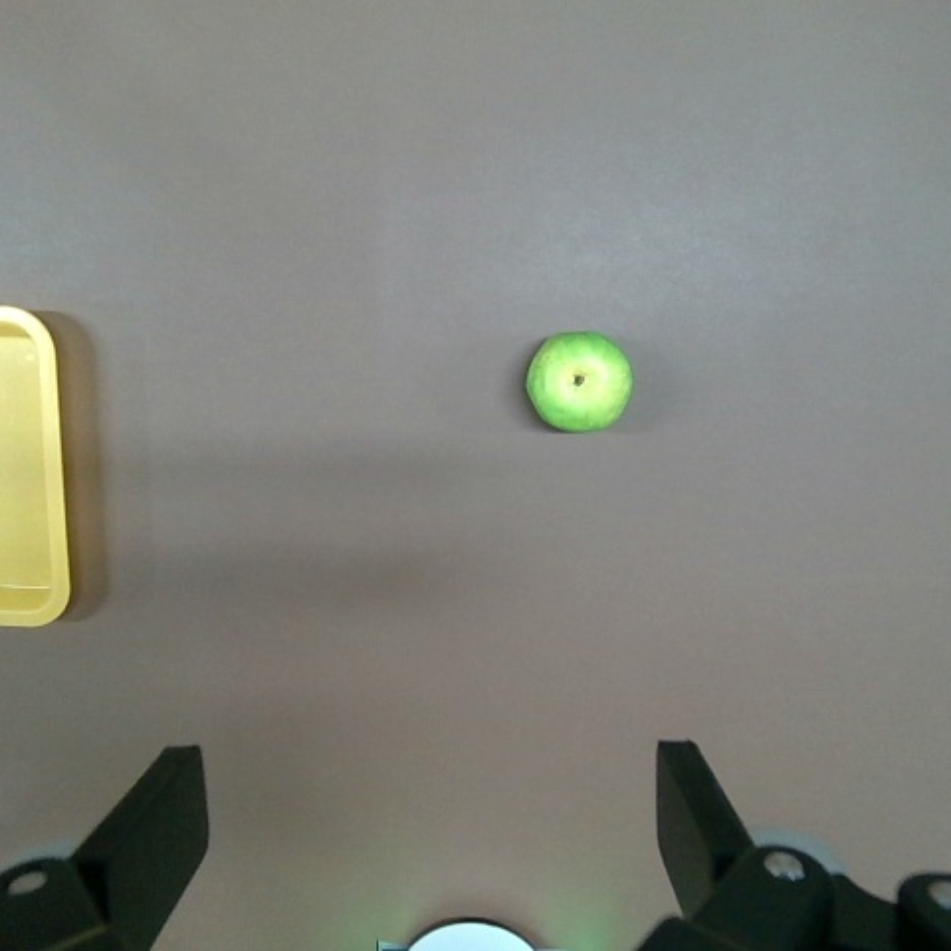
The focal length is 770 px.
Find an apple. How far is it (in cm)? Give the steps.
Position in the image: (581, 371)
Endpoints: (528, 381), (633, 381)
Apparent span = 633 − 528 = 105 px
Real span ≈ 7.7 cm
Depth = focal length × real span / apparent span = 770 × 7.7 / 105 = 56.5 cm
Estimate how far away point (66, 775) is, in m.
0.70
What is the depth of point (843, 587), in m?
0.64
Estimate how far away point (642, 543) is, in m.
0.64
